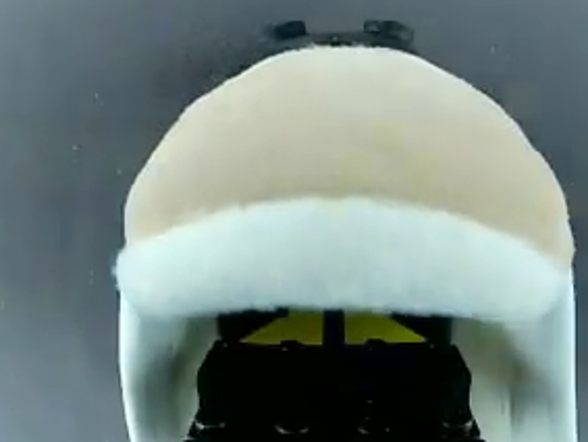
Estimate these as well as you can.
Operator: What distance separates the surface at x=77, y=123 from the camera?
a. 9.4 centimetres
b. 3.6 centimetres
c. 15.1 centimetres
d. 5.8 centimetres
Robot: c.
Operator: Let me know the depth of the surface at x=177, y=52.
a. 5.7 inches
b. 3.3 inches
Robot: a.
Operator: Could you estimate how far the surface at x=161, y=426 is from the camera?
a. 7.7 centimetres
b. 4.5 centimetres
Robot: a.
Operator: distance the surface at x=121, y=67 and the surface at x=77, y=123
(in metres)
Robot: 0.028 metres
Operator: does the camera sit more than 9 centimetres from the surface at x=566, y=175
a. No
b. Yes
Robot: b.
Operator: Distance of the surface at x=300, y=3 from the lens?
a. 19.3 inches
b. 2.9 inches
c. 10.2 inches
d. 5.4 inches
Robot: d.
